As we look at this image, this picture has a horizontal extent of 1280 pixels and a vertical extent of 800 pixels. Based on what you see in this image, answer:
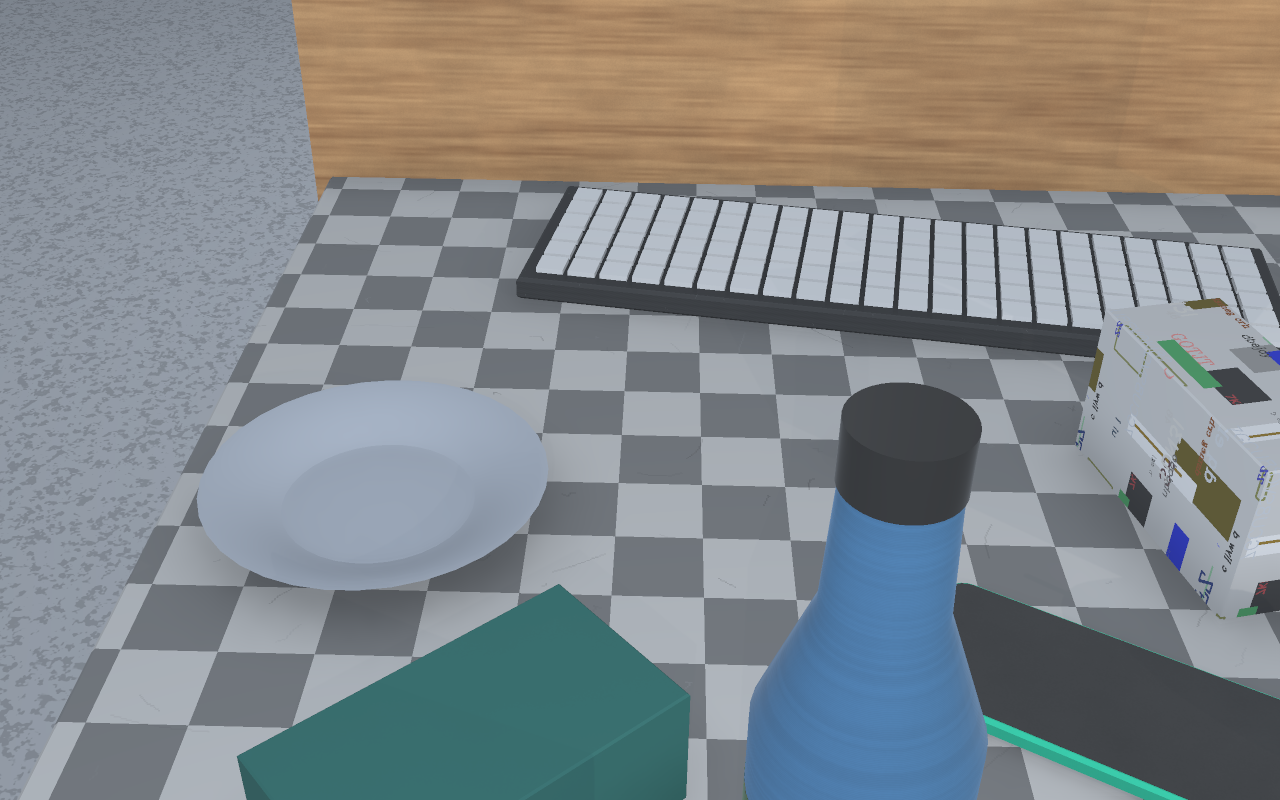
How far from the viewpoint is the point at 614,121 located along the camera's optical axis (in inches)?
35.88

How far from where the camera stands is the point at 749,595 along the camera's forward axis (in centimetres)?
59.1

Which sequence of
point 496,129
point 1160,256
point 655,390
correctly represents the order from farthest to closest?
point 496,129 > point 1160,256 > point 655,390

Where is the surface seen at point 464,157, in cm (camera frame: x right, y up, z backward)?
(-11.9, 16.4, -92.9)

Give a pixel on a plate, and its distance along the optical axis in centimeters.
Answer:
(372,485), 64.6 centimeters

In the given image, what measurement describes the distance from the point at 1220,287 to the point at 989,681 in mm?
361

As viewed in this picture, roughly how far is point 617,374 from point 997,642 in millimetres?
263

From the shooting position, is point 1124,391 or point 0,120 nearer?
point 1124,391

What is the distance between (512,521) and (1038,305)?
341 mm

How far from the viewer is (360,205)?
90.2 centimetres

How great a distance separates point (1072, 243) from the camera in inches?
32.67

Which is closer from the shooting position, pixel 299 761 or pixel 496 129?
pixel 299 761

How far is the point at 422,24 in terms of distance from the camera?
2.880 ft

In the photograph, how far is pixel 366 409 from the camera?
682mm

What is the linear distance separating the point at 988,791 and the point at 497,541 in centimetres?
22.4

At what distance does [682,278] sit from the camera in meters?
0.789

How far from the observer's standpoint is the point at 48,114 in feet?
9.334

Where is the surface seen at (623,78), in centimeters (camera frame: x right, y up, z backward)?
(-1.1, 21.0, -89.5)
